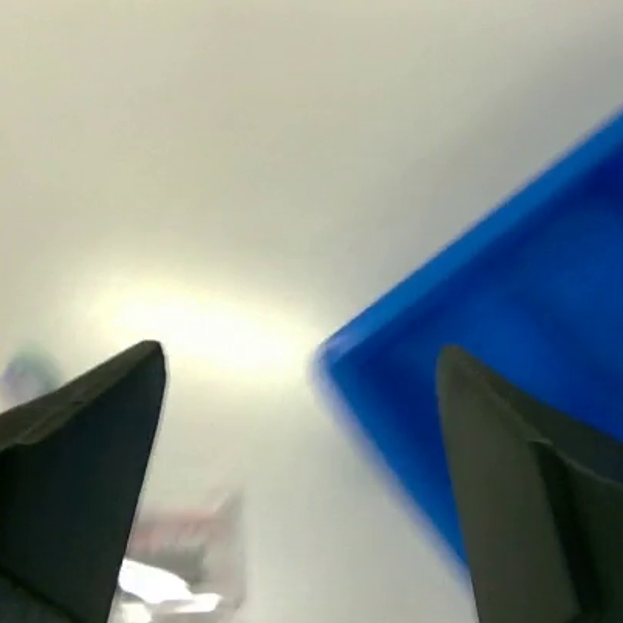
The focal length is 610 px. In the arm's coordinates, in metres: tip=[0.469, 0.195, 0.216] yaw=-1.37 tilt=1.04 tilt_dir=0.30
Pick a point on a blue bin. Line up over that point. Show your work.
Blue bin: at (585, 290)
Where the gripper would land: (357, 364)
Offset right in the image ≈ 0.112 m
Offset up in the image ≈ 0.039 m
Image right, in the arm's axes = (cos(yaw), sin(yaw)) = (cos(-1.37), sin(-1.37)) = (0.199, -0.980)
Image up, in the arm's axes = (-sin(yaw), cos(yaw)) = (0.980, 0.199)
Move = offset right × image right + offset up × image up = 0.112 × (0.199, -0.980) + 0.039 × (0.980, 0.199) = (0.061, -0.102) m
Target = tip + move = (0.469, 0.195) + (0.061, -0.102) = (0.530, 0.093) m
Length of the move = √(0.061² + (-0.102)²) = 0.119 m
Lined up to begin with (within 0.02 m)? 0.119 ≥ 0.02, so no
